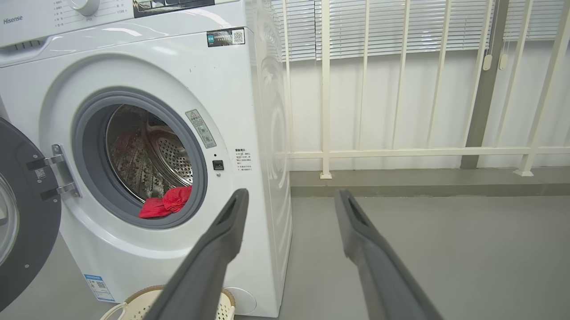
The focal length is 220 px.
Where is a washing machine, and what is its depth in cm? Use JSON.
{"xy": [141, 80], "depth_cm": 41.4}
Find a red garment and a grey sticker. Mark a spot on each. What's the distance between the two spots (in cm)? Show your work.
Red garment: pixel (177, 196), depth ≈ 57.0 cm
Grey sticker: pixel (193, 114), depth ≈ 42.7 cm
Difference in the image plane ≈ 21.2 cm
Depth difference = 57.0 − 42.7 = 14.3 cm
Total distance = √(difference in the image plane² + depth difference²) = √(21.2² + 14.3²) = 25.6 cm
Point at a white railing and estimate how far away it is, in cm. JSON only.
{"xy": [313, 154], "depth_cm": 119.6}
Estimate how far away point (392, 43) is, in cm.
107.1
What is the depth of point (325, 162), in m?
1.203
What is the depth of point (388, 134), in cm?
121.3
